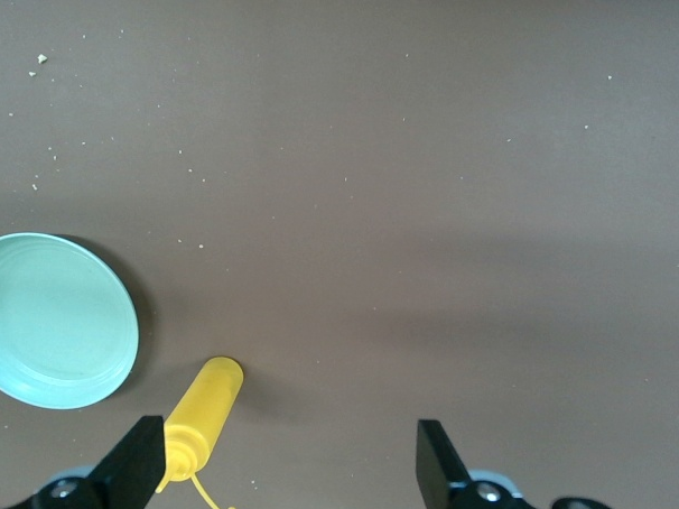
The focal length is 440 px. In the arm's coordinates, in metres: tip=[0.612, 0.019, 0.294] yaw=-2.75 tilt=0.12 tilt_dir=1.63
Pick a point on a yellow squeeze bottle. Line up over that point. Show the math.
Yellow squeeze bottle: pixel (203, 417)
Spot straight below the gripper: (321, 265)
Error right in the image ≈ -0.100 m
Error up in the image ≈ -0.114 m
Image right, in the arm's axes = (cos(yaw), sin(yaw)) = (cos(-2.75), sin(-2.75)) = (-0.924, -0.382)
Image up, in the arm's axes = (-sin(yaw), cos(yaw)) = (0.382, -0.924)
Move = error right · image right + error up · image up = -0.100 · (-0.924, -0.382) + (-0.114) · (0.382, -0.924) = (0.049, 0.144) m
Target = tip + move = (0.612, 0.019) + (0.049, 0.144) = (0.661, 0.163) m
Distance to move = √(0.049² + 0.144²) = 0.152 m
Lined up already (within 0.02 m)? 0.152 ≥ 0.02, so no
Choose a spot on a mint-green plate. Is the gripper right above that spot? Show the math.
Mint-green plate: pixel (46, 320)
Spot straight below the gripper: (321, 265)
Error right in the image ≈ -0.303 m
Error up in the image ≈ -0.063 m
Image right, in the arm's axes = (cos(yaw), sin(yaw)) = (cos(-2.75), sin(-2.75)) = (-0.924, -0.382)
Image up, in the arm's axes = (-sin(yaw), cos(yaw)) = (0.382, -0.924)
Move = error right · image right + error up · image up = -0.303 · (-0.924, -0.382) + (-0.063) · (0.382, -0.924) = (0.256, 0.174) m
Target = tip + move = (0.612, 0.019) + (0.256, 0.174) = (0.868, 0.193) m
Distance to move = √(0.256² + 0.174²) = 0.310 m
Lined up (within 0.02 m)? 0.310 ≥ 0.02, so no
